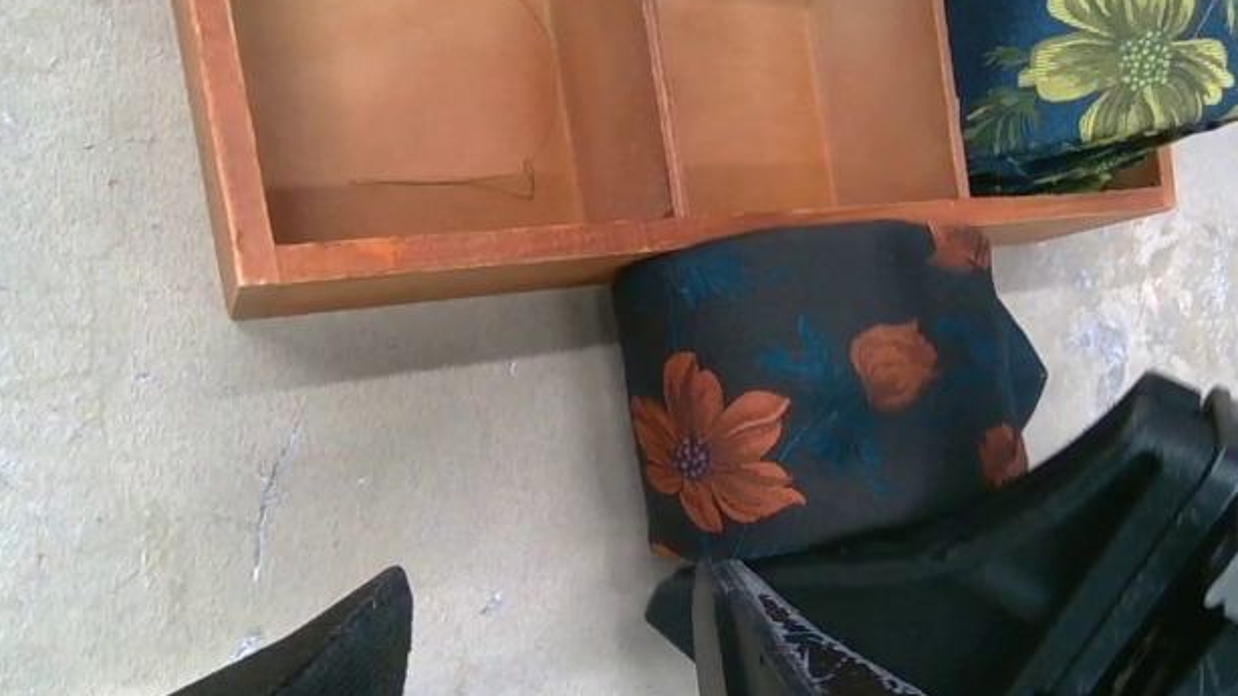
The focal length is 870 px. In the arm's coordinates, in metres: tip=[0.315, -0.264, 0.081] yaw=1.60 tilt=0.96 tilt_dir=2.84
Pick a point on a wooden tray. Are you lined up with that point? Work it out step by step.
Wooden tray: pixel (501, 116)
Where the gripper would land if lowered straight down: (457, 554)
Error right in the image ≈ 0.008 m
Error up in the image ≈ 0.108 m
Image right, in the arm's axes = (cos(yaw), sin(yaw)) = (cos(1.60), sin(1.60)) = (-0.029, 1.000)
Image up, in the arm's axes = (-sin(yaw), cos(yaw)) = (-1.000, -0.029)
Move = error right · image right + error up · image up = 0.008 · (-0.029, 1.000) + 0.108 · (-1.000, -0.029) = (-0.108, 0.005) m
New position = tip + move = (0.315, -0.264) + (-0.108, 0.005) = (0.207, -0.259) m
Length of the move = √((-0.108)² + 0.005²) = 0.108 m
Lined up (within 0.02 m)? 0.108 ≥ 0.02, so no
